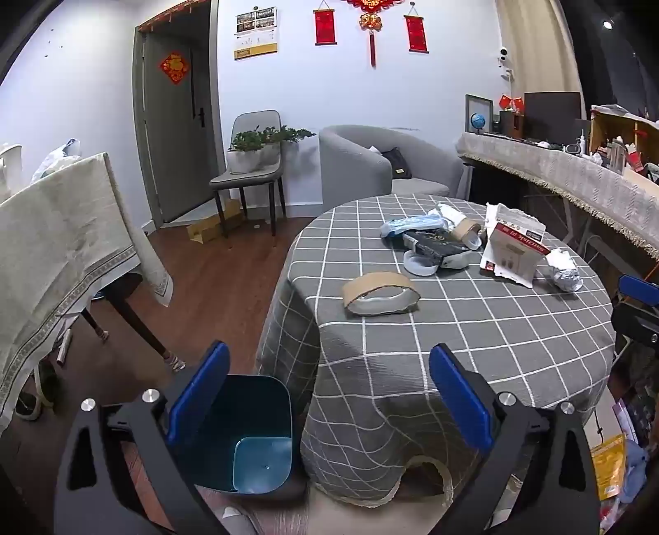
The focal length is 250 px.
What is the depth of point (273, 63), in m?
1.247
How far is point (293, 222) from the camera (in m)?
1.755
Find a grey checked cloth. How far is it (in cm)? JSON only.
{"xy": [360, 426], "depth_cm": 18.5}
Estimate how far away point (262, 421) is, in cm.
52.1
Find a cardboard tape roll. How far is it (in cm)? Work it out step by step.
Pixel: (355, 290)
Endpoints: (343, 297), (415, 289)
Apparent span = sqrt((415 - 343)^2 + (297 - 289)^2) = 72 px
Real span ≈ 6.1 cm
Depth = focal length * real span / apparent span = 250 * 6.1 / 72 = 21.2 cm
